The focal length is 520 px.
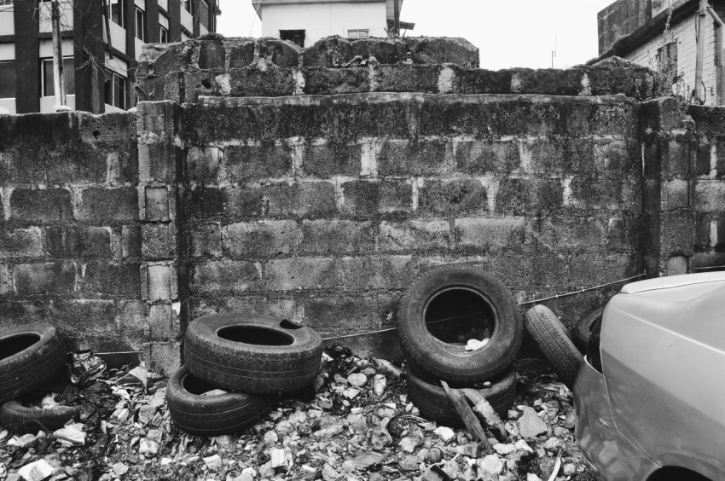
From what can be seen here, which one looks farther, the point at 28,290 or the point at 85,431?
the point at 28,290

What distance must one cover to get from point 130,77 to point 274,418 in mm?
20706

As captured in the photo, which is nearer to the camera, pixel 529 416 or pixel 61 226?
pixel 529 416

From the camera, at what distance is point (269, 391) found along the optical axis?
3.82m

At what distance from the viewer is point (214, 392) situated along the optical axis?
12.7 ft

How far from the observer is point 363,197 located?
4707mm

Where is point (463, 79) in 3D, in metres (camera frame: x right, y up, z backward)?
(0.92, 1.47, -4.75)

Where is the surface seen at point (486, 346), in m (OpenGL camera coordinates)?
(1.00, -0.86, -4.22)

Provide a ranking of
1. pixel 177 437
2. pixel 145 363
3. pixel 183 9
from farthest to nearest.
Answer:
pixel 183 9, pixel 145 363, pixel 177 437

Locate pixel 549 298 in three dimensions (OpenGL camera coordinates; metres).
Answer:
(1.74, -0.53, -4.83)

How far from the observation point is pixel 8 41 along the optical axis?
60.6 ft

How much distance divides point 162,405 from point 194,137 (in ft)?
7.59

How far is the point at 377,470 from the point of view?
3.51m

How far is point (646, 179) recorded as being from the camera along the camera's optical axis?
15.7 feet

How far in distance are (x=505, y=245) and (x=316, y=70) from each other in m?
2.34

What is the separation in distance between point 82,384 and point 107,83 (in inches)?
720

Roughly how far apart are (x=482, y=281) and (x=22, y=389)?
3.82 m

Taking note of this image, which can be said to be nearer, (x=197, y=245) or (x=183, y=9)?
(x=197, y=245)

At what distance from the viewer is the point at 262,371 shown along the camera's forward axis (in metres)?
3.76

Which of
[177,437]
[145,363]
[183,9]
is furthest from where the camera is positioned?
[183,9]

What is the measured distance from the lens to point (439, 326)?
4.78m

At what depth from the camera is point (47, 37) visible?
18375 millimetres

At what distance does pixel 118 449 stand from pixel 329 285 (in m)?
2.09
